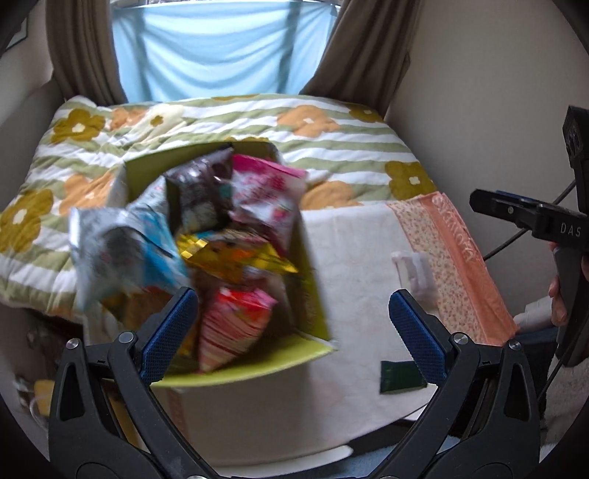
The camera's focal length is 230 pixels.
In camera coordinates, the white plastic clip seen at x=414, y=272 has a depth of 35 centimeters.
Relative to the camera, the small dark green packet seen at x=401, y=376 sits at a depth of 26 centimeters.
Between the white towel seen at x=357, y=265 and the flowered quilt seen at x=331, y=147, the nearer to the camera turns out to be the white towel.
